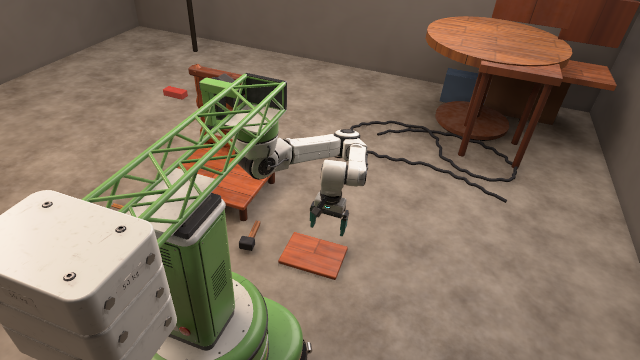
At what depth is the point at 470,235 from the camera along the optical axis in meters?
2.319

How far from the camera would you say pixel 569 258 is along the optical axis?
2.222 m

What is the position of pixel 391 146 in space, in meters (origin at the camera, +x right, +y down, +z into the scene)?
(0.509, -0.239, 2.998)

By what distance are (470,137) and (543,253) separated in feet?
3.661

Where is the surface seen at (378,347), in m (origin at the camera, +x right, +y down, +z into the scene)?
(0.244, 0.698, 1.755)

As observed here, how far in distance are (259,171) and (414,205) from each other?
1.402 metres

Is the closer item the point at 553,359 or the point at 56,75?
the point at 553,359

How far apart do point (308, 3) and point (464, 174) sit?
222.3 cm

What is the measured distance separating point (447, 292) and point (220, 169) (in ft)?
4.561

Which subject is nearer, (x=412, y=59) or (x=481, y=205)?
(x=481, y=205)

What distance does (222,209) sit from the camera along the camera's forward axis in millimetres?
999

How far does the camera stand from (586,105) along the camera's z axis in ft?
11.732

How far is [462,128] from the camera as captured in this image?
3.145 metres

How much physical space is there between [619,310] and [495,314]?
607mm

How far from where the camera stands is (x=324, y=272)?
6.641 feet

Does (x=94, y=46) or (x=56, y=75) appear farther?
(x=94, y=46)

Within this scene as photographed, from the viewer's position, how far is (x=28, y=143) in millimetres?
2782

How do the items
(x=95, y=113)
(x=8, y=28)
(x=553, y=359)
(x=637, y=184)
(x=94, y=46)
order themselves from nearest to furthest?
1. (x=553, y=359)
2. (x=637, y=184)
3. (x=95, y=113)
4. (x=8, y=28)
5. (x=94, y=46)

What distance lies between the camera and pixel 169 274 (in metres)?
0.988

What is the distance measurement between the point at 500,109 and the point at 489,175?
0.938m

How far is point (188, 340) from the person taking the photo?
1158mm

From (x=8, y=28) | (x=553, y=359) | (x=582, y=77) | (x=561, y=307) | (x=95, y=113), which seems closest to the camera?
(x=553, y=359)

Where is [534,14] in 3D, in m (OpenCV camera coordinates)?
(1.341, -1.035, 2.632)
